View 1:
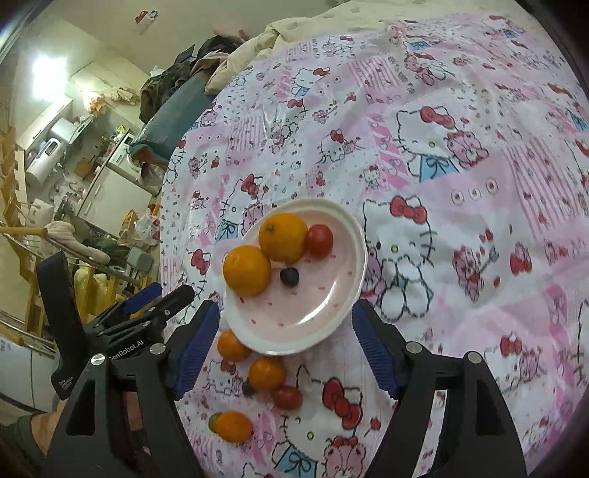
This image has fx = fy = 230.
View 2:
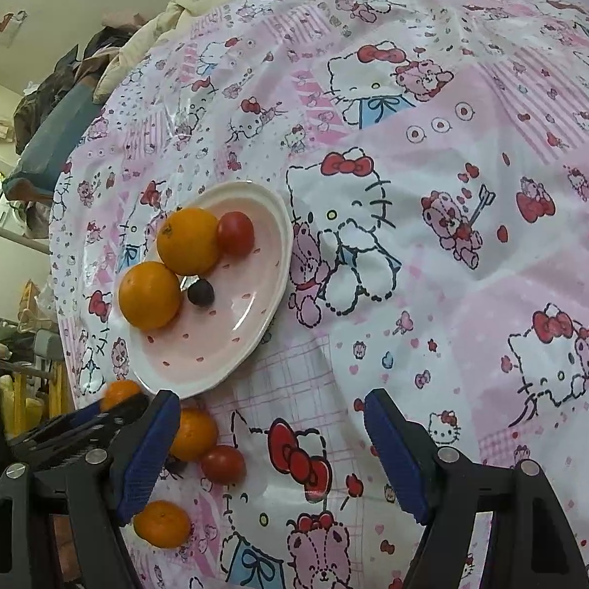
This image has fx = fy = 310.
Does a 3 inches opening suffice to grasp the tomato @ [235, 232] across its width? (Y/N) Y
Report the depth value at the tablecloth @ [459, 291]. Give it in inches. Approximately 6.1 inches
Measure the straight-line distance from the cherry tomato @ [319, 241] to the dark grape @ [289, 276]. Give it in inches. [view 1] Approximately 2.1 inches
